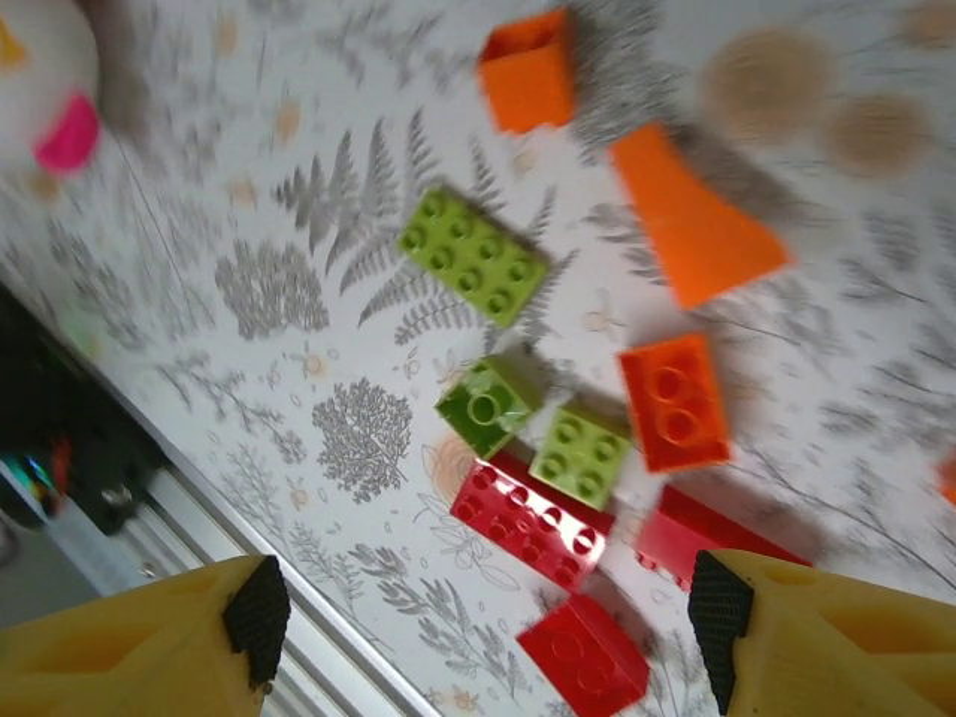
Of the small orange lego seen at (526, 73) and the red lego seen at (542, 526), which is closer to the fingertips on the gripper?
red lego
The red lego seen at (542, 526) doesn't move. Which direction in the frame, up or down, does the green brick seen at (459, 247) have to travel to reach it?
down
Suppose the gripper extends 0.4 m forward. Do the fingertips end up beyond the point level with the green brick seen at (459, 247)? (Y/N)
Y
